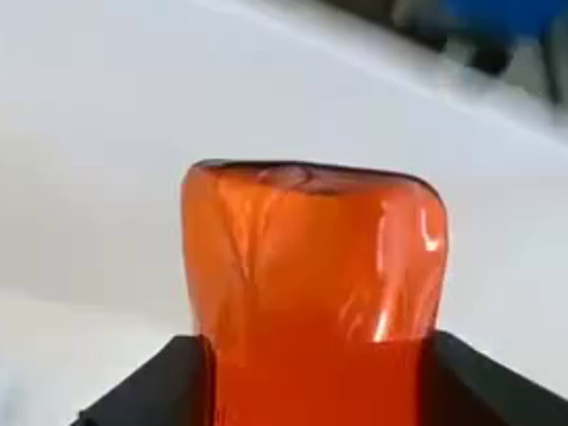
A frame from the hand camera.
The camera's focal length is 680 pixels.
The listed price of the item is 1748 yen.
Prompt: What's the z-distance of the point seen at 314,285 from the camera? No need to be exact. Reply in plain English.
Response: The camera sees the point seen at 314,285 at a depth of 10 cm.

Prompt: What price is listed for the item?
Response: The listed price is 1748 yen.

Prompt: Tell which is farther away: the surface at 293,174 or the surface at 523,257. Reply in plain English.
Response: Comparing the surface at 523,257 and the surface at 293,174, the more distant object is the surface at 523,257.

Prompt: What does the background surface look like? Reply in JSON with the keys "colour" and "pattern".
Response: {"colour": "white", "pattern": "plain"}

Prompt: How far do you reckon the point seen at 314,285 is from the surface at 103,57? No need to be exact. Reply in plain English.
Response: The direct distance between the point seen at 314,285 and the surface at 103,57 works out to 14 cm.

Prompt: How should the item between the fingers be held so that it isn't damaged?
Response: Gently, without squeezing hard

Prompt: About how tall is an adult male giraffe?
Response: About 5 to 6 metres

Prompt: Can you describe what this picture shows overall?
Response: A shiny item sits at the bottom centre of the view, between two dark gripper fingers, with vivid orange-red colouring and a dark top edge. Behind it is a plain pale surface, and blurry dark and blue shapes show in the top right corner.

